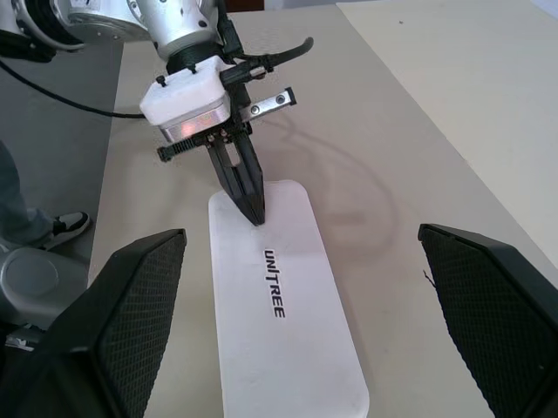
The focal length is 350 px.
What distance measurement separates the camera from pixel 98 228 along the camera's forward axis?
305 mm

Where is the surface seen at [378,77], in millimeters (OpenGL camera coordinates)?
(141, 176, -463)

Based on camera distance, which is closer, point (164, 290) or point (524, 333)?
point (524, 333)

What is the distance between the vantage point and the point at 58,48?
1.043ft

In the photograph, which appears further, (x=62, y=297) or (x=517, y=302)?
(x=62, y=297)

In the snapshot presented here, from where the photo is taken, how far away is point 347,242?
0.294m

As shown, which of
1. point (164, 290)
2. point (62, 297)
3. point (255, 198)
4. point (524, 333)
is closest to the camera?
point (524, 333)

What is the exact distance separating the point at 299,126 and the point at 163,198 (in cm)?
16.9

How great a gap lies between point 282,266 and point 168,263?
196mm

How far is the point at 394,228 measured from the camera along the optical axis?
30.3cm

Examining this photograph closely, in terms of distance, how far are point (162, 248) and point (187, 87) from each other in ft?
0.459

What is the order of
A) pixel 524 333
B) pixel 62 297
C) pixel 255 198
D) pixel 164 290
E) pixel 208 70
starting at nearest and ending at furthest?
pixel 524 333 → pixel 164 290 → pixel 208 70 → pixel 255 198 → pixel 62 297

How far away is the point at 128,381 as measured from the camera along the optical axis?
6.4cm

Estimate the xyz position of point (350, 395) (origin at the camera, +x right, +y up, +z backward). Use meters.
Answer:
(0.048, -0.117, -0.214)

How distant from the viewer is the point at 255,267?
277 mm

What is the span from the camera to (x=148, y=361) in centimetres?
7.2

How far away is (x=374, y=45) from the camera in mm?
519

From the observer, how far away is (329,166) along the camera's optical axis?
0.350 metres

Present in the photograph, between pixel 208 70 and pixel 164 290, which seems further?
pixel 208 70

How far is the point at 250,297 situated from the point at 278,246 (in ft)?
0.165

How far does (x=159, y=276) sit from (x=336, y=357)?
0.610 ft

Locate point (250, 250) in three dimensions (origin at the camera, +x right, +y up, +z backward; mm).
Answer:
(-19, -35, -287)

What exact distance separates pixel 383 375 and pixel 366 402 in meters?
0.021
